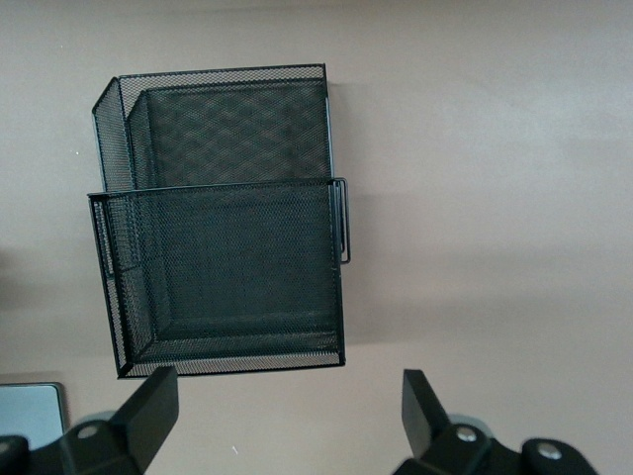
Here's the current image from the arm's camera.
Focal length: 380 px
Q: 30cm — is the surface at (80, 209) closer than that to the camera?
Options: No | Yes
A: No
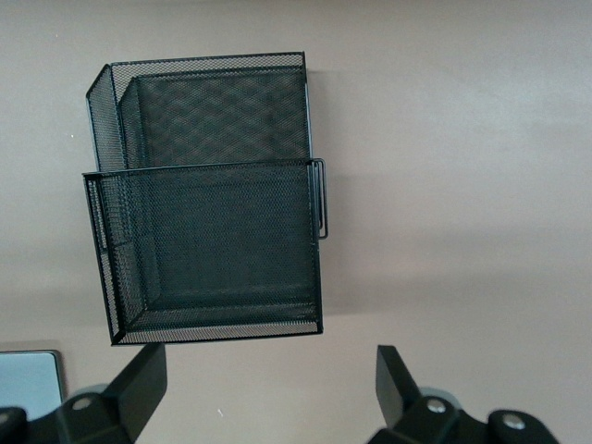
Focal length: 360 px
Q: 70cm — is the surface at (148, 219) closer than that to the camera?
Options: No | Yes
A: Yes
